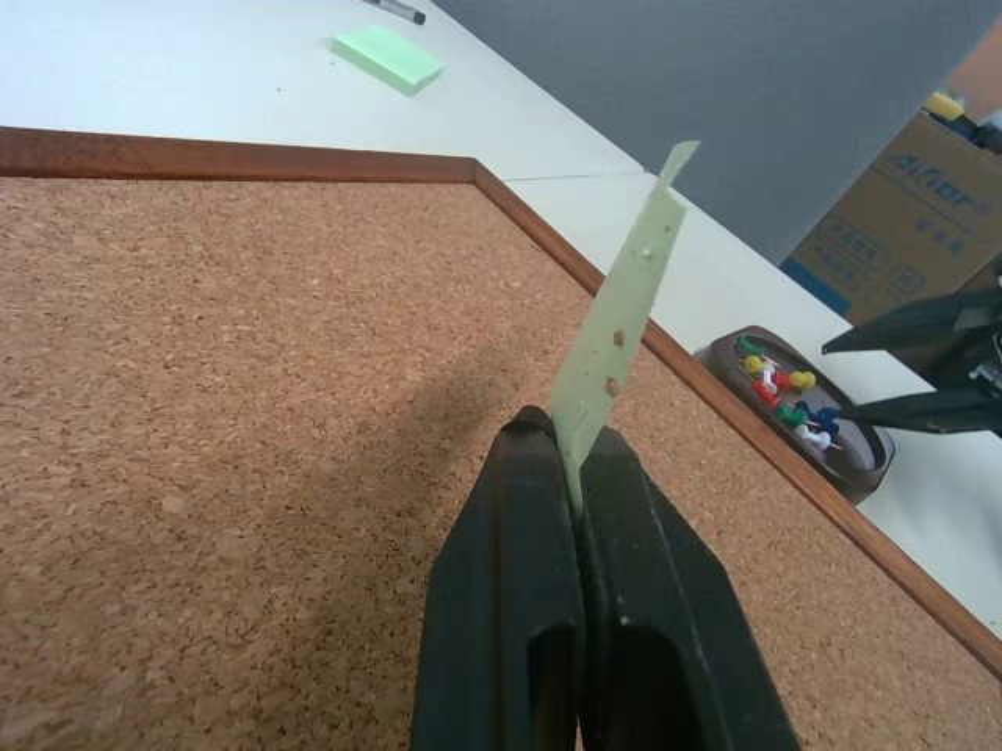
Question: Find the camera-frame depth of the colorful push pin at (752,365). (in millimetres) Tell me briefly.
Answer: Somewhere near 277 millimetres.

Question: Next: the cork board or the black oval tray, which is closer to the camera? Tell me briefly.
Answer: Should be the cork board.

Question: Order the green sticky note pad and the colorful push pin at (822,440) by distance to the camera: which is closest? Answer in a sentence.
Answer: Pretty sure it's the colorful push pin.

